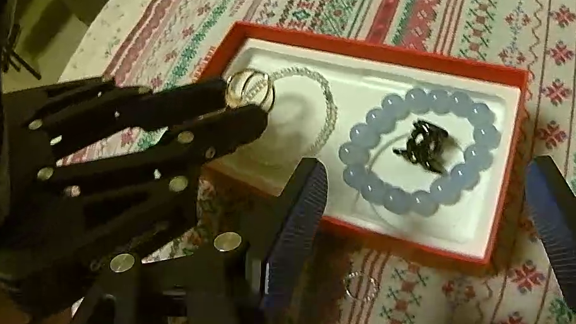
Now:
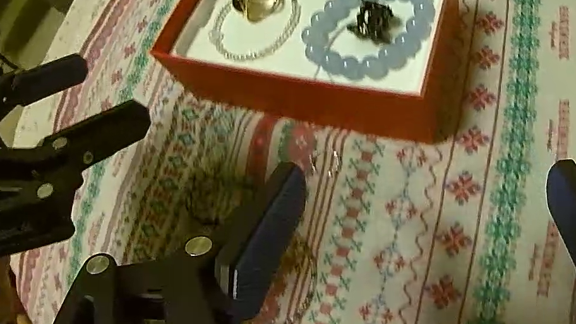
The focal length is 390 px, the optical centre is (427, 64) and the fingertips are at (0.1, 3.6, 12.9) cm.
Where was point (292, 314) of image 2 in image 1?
out of view
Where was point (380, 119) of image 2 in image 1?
[428, 257]
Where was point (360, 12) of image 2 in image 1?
[410, 135]
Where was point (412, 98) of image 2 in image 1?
[473, 262]
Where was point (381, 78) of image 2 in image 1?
[431, 213]
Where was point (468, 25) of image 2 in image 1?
[528, 136]
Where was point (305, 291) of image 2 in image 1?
out of view
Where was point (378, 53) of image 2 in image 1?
[430, 187]
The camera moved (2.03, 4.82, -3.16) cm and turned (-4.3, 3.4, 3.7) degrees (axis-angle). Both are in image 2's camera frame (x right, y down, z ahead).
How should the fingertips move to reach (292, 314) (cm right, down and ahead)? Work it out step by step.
In image 1: out of view, so can't triangulate
Depth ~ 16.9 cm
Right of the camera ~ -7.2 cm
Down from the camera ~ 13.4 cm
Offset = (right, down, depth) - fingertips = (-7.2, 13.4, 16.9) - (0.1, 3.6, 12.9) = (-7.3, 9.8, 4.0) cm
Between the fingers? no
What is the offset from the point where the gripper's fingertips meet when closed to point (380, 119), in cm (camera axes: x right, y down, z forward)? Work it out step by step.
In image 1: (428, 257)
Lens distortion: too large to triangulate
Depth ~ 19.7 cm
Right of the camera = (x - centre x) * depth / focal length = (380 - 427) * 19.7 / 390 = -2.4 cm
Down from the camera = (y - centre y) * depth / focal length = (119 - 64) * 19.7 / 390 = 2.8 cm
Offset = (right, down, depth) - fingertips = (-2.4, 2.8, 19.7) - (0.1, 3.6, 12.9) = (-2.5, -0.8, 6.8) cm
Between the fingers? no
